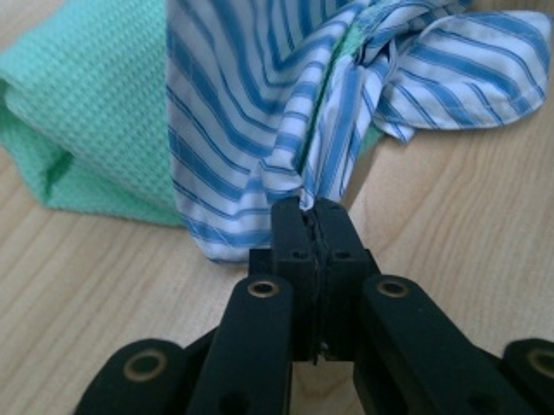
Prompt: Who's closer to the camera, pixel (251, 291) or pixel (504, 332)?
Response: pixel (251, 291)

Prompt: Say the depth of pixel (96, 73).
Response: 111 millimetres

Prompt: How far is pixel (515, 232) from where the picture was taken?
Response: 115 millimetres

